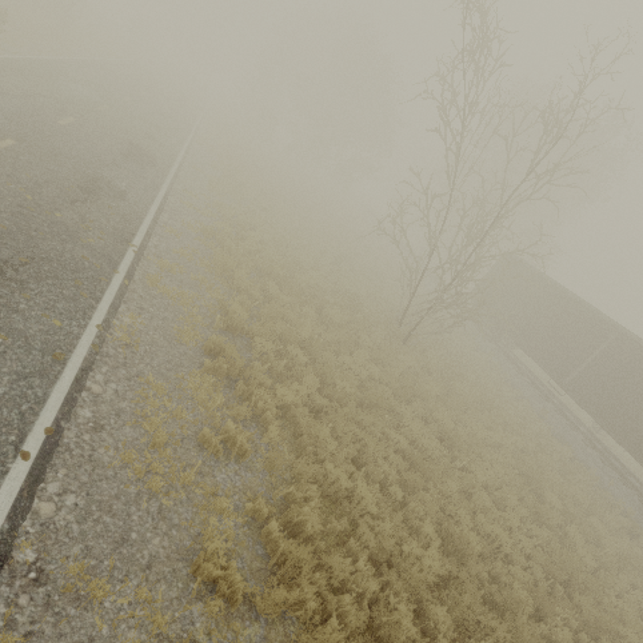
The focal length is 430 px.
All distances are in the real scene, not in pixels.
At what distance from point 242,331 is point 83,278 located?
142 inches

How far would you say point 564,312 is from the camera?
22.0 meters

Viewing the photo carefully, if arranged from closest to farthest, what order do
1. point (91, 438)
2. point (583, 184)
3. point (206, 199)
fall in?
point (91, 438), point (206, 199), point (583, 184)

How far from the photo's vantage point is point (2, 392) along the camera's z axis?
5292 mm

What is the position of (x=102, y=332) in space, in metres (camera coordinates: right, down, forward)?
(-3.77, 0.19, 7.35)

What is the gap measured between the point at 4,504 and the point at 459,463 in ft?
32.3

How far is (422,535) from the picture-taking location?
313 inches

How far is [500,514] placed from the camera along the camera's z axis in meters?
10.0

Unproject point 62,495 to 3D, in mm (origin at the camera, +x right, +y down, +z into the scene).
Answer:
(-2970, 1991, 4919)

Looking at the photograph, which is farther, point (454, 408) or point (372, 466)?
point (454, 408)

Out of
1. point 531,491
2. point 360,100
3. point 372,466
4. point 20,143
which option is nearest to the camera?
point 372,466

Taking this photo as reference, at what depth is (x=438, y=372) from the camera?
54.4 feet

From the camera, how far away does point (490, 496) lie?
11.1 meters

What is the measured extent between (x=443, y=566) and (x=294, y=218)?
19.5 meters

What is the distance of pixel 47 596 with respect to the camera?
13.5 ft

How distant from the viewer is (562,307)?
22282 mm

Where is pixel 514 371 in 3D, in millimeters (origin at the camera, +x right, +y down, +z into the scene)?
(10561, 2720, 23392)

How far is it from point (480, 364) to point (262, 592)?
1887cm

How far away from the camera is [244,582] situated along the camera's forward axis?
4.99 meters

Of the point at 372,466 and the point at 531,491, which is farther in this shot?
the point at 531,491

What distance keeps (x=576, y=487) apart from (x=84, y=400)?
50.4 ft

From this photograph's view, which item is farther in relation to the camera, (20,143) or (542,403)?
(542,403)
